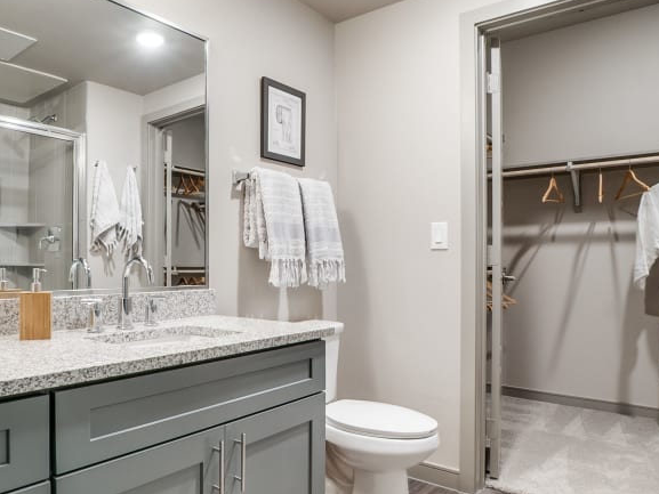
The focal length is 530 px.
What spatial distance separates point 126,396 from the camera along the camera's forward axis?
3.72 feet

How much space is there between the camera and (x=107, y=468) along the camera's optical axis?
3.57 ft

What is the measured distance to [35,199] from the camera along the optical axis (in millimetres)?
1596

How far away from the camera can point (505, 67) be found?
168 inches

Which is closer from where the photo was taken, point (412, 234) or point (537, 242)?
point (412, 234)

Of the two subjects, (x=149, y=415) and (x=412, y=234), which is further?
(x=412, y=234)

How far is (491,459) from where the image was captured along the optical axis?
2.64 m

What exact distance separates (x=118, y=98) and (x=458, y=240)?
161 cm

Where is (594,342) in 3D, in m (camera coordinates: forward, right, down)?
(3.92, 1.80, 0.68)

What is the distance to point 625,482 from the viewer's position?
2.69 m

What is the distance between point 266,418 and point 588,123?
3.36 meters

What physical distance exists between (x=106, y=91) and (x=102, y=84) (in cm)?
3

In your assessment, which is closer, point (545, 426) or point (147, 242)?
point (147, 242)

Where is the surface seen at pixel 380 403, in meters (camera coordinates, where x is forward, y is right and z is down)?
(2.55, 0.23, 0.75)

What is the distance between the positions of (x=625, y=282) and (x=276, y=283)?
2.69 metres

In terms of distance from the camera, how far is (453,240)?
2594 millimetres

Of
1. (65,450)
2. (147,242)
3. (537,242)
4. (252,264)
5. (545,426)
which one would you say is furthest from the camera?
(537,242)

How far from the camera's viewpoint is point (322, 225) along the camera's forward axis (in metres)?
2.54

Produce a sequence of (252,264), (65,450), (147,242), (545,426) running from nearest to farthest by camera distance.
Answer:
(65,450), (147,242), (252,264), (545,426)

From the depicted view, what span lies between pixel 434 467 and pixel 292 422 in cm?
125

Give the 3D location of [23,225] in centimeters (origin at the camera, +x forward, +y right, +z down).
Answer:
(156, -96, -7)

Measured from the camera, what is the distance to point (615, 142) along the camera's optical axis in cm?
385

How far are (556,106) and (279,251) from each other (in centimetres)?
270
